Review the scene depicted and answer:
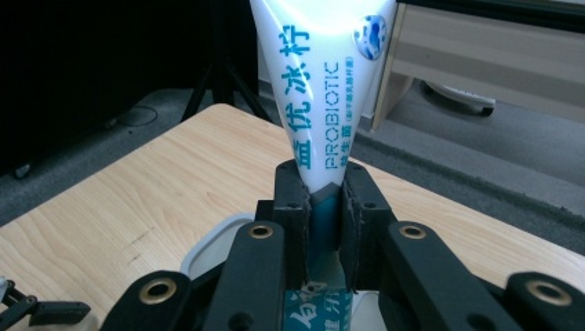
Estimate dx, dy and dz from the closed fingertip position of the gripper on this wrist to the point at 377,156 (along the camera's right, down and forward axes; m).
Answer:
(0.392, -0.047, 1.297)

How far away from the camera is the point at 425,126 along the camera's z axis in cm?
154.9

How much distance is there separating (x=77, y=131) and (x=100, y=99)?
0.574 feet

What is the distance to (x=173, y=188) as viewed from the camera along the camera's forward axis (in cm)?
41.6

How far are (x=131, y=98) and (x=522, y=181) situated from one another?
1.84m

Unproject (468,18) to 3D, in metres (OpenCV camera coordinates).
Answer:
(0.625, -0.519, 1.053)

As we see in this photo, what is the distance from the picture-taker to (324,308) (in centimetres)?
9.8

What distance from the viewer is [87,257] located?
336 mm

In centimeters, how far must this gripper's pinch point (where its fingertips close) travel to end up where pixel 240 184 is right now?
32.3

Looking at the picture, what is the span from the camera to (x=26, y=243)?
13.74 inches

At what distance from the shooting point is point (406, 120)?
1584 mm

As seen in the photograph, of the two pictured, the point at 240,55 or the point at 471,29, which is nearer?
the point at 471,29

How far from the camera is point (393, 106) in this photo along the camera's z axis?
1.68 m

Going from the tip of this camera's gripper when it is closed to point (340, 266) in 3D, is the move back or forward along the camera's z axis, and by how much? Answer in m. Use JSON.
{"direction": "back", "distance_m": 0.017}

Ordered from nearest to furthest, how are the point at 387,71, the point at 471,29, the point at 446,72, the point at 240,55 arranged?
the point at 471,29
the point at 446,72
the point at 387,71
the point at 240,55

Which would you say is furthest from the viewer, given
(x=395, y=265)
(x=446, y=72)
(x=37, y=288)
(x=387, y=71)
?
(x=387, y=71)

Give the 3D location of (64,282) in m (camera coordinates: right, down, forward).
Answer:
(-0.241, 0.124, 0.315)

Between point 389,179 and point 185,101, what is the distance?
5.083 feet

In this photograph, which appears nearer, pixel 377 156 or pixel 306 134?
pixel 306 134

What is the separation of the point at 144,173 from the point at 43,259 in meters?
0.15

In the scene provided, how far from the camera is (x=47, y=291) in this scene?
12.09 inches

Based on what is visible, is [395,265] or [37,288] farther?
[37,288]

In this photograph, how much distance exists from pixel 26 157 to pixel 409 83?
1932 millimetres

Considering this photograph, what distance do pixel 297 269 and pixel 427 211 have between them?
14.12 inches

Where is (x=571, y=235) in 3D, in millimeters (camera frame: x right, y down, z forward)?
(1027, 257, 1094)

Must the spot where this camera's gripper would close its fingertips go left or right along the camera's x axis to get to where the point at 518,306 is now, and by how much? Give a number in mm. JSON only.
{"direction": "right", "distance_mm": 32}

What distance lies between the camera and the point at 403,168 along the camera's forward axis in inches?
52.99
